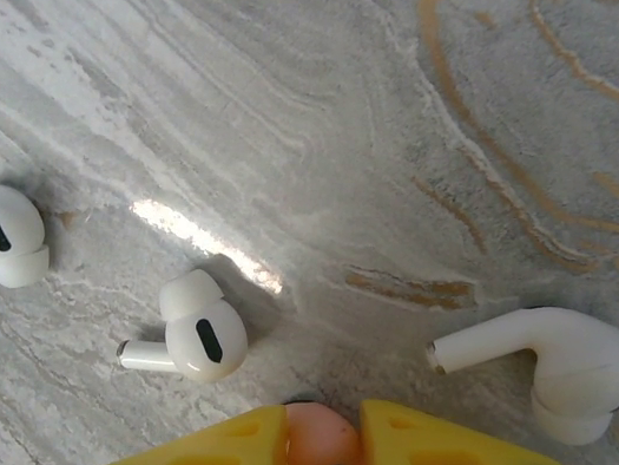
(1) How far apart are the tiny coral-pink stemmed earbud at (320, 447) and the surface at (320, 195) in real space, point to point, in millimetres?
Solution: 46 millimetres.
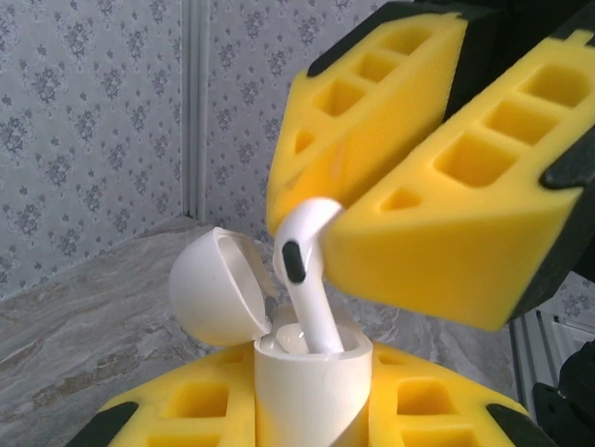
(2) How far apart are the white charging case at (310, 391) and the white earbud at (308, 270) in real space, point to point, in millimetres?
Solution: 20 millimetres.
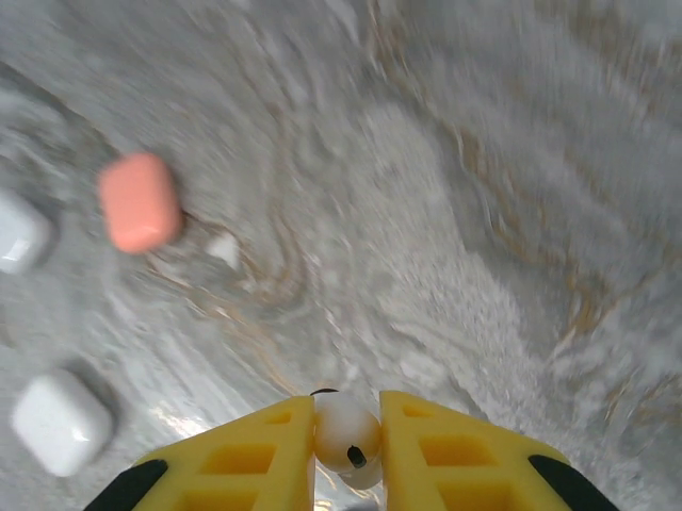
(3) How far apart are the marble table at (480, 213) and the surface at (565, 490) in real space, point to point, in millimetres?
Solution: 179 millimetres.
